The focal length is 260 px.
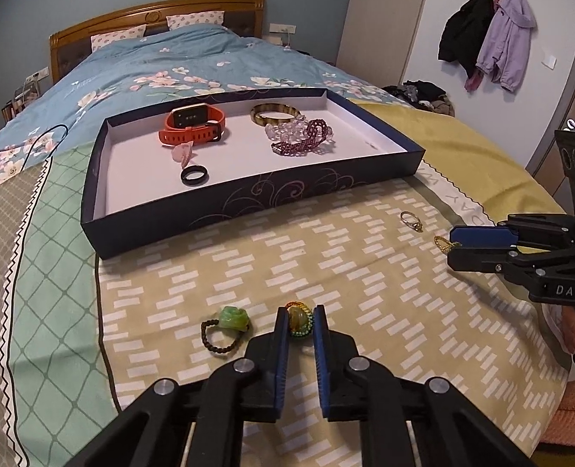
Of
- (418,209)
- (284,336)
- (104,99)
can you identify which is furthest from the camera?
(104,99)

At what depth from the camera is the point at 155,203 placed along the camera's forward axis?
0.135 meters

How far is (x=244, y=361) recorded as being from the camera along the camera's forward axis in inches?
3.12

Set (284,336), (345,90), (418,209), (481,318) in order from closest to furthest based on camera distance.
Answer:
(284,336) → (481,318) → (418,209) → (345,90)

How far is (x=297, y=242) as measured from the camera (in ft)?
0.549

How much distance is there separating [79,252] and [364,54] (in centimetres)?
257.2

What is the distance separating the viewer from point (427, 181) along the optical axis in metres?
0.251

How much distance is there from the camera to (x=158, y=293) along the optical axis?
0.426ft

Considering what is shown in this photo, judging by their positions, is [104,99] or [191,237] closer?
[191,237]

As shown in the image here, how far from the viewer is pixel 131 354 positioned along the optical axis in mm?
102

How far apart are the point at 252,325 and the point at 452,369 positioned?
11.7cm

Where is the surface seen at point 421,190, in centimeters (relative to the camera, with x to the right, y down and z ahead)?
(13.3, -4.5, 23.4)

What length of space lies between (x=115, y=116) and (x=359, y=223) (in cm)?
27.9

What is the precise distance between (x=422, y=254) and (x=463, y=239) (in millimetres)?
44

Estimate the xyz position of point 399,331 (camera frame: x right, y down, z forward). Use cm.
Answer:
(6.3, 5.5, 13.0)

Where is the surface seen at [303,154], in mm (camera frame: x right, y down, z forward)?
(15, -76, 244)

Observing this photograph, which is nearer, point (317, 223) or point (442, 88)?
point (317, 223)

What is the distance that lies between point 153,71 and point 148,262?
2.688ft

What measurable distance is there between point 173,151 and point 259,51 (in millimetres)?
1398

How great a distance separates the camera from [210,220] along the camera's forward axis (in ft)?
0.544

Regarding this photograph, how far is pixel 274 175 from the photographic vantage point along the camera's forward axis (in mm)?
165

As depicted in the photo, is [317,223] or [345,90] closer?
[317,223]

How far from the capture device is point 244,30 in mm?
1639
